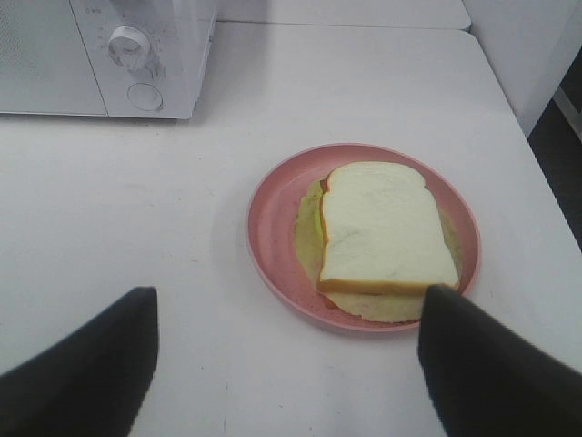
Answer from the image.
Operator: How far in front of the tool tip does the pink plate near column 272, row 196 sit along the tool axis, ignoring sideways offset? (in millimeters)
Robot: 316 millimeters
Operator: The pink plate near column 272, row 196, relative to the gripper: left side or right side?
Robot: Left
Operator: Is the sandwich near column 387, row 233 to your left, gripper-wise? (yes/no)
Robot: No
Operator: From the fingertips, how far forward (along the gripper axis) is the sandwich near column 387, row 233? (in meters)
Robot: 0.236 meters
